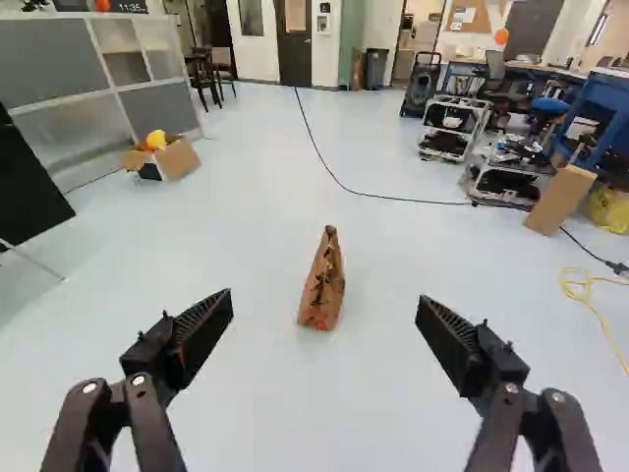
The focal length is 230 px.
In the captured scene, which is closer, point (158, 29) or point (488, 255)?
point (488, 255)

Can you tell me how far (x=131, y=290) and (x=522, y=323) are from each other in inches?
78.15

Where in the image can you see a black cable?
[393, 199]

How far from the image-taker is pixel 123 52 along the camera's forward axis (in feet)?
6.466

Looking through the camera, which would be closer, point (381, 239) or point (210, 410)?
point (210, 410)

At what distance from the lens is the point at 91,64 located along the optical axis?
5.839ft

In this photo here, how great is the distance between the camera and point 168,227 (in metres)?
1.639

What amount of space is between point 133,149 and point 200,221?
3.274 ft

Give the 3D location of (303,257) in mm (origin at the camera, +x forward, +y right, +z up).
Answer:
(1445, -125, -72)

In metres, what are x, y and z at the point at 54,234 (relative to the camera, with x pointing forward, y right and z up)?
(1.566, -1.847, 0.074)

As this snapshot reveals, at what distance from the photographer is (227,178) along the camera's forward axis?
222.9 centimetres

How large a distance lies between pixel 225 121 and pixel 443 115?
322.5cm

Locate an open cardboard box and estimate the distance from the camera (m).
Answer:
(178,160), 2.133 m

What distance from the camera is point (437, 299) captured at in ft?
4.004

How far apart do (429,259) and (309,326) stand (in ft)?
2.839

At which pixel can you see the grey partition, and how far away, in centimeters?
[58, 122], 174.6 centimeters

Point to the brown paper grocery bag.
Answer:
(323, 287)

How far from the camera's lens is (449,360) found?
0.135 metres

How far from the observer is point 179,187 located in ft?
6.855

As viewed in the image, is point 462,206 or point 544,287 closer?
point 544,287

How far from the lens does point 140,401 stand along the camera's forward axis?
0.094 metres
